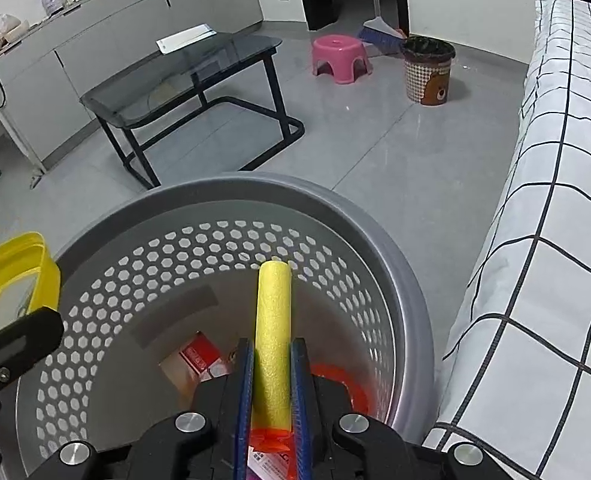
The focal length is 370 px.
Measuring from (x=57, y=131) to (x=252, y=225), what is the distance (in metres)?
2.222

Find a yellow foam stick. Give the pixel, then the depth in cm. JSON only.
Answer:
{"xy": [272, 332], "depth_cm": 12.2}

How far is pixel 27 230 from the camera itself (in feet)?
5.044

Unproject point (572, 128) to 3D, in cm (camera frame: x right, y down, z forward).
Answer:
(19.0, -8.0, 19.1)

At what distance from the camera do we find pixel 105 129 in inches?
57.16

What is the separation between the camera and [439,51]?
4.726 ft

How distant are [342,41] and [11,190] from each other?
87.69 inches

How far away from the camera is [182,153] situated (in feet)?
5.343

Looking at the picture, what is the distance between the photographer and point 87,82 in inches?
73.09

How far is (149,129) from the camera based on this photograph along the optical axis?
184.2 centimetres

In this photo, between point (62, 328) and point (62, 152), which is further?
point (62, 152)

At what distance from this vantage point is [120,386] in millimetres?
283

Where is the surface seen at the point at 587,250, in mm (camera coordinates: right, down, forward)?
(137, 2, 133)

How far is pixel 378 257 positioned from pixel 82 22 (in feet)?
7.722

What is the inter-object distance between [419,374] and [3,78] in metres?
2.299

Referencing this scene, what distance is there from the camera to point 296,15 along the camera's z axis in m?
2.529

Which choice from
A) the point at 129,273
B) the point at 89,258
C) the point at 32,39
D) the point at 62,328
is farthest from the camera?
the point at 32,39

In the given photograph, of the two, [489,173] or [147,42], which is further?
[147,42]
